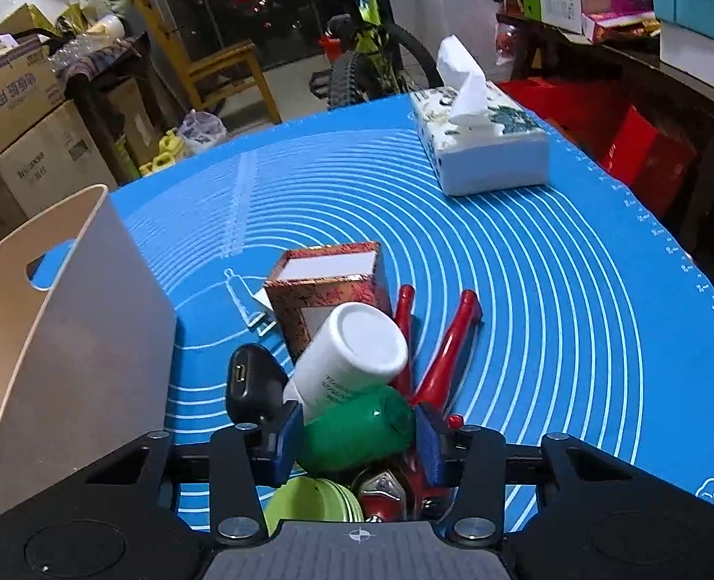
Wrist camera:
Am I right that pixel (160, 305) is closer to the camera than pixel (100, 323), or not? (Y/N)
N
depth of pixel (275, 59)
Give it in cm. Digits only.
267.5
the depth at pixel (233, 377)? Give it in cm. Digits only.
18.1
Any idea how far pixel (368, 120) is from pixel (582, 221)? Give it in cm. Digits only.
29.7
